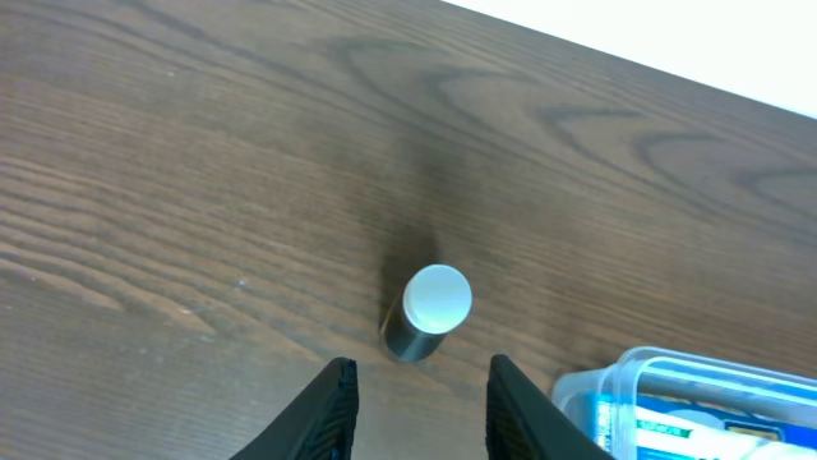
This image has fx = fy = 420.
TCP lateral offset to the white cap:
Right: 13 mm.
the white cap offset from the jaw tips along pointing direction:
86 mm.
